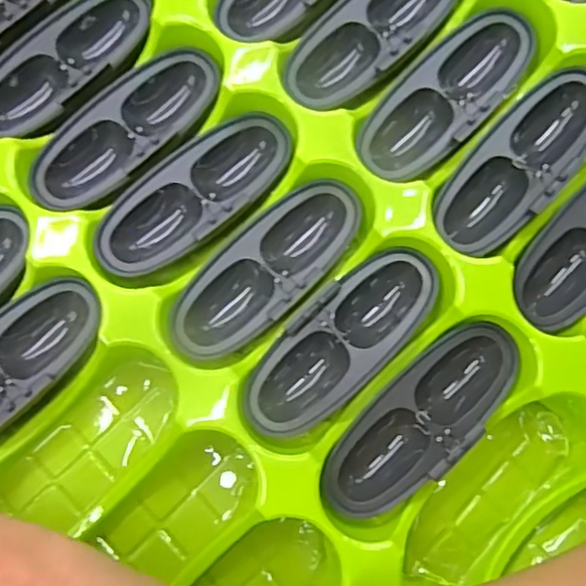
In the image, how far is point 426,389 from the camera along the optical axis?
180mm

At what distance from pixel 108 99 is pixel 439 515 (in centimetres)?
16.2

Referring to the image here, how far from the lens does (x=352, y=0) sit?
194 millimetres

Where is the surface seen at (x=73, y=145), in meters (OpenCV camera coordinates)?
(-0.067, -0.045, 0.190)

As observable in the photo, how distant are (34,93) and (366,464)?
154 millimetres

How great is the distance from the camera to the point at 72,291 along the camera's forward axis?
0.602 feet

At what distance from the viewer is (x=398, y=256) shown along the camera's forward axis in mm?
182

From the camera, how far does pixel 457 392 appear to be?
180 millimetres

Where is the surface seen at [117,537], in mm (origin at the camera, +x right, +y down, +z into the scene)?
(-52, 72, 184)

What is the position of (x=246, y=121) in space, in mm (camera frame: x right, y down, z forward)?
(-14, -53, 193)

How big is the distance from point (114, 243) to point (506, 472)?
137 mm

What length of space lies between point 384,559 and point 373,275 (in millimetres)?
78

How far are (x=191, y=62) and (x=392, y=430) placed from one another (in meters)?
0.130

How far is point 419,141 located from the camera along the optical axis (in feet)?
0.628

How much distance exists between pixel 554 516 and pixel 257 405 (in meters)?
0.096

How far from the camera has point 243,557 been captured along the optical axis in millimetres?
185

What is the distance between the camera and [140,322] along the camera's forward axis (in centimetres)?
17.1

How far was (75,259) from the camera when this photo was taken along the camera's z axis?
0.174m
